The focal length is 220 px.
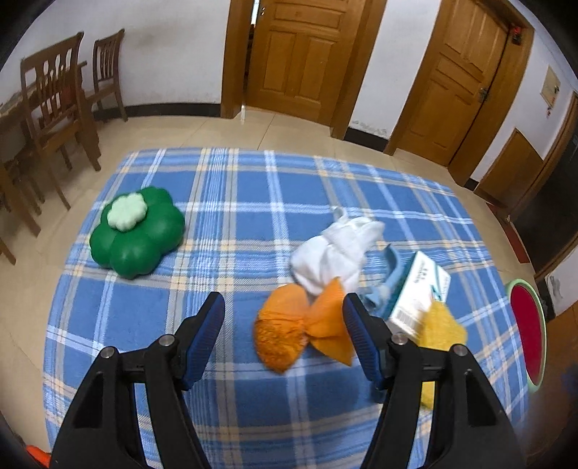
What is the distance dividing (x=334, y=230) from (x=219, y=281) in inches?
3.82

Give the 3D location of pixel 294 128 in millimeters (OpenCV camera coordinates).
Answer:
(66, -846, 1564)

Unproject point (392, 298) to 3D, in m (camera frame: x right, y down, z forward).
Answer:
(0.089, 0.050, 0.166)

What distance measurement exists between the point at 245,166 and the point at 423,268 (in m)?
0.230

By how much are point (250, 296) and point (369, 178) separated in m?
0.231

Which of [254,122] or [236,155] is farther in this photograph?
[254,122]

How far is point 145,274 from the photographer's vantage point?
15.5cm

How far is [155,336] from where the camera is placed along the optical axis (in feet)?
0.425

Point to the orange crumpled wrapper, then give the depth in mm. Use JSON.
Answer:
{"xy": [301, 330], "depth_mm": 130}

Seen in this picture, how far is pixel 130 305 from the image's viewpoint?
13.8cm

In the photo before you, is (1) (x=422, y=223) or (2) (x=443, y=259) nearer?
(2) (x=443, y=259)

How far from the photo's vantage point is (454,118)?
1369 millimetres

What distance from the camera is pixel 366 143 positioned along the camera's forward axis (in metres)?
1.558

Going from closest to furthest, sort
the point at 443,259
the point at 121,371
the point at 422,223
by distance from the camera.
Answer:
1. the point at 121,371
2. the point at 443,259
3. the point at 422,223

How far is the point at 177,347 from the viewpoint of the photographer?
0.230ft

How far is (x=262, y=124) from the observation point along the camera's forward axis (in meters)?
1.540

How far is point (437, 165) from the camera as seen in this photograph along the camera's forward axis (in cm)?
177.4

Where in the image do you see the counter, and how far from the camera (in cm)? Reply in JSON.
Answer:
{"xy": [234, 202], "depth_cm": 22.1}

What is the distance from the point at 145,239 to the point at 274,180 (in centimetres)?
15.6
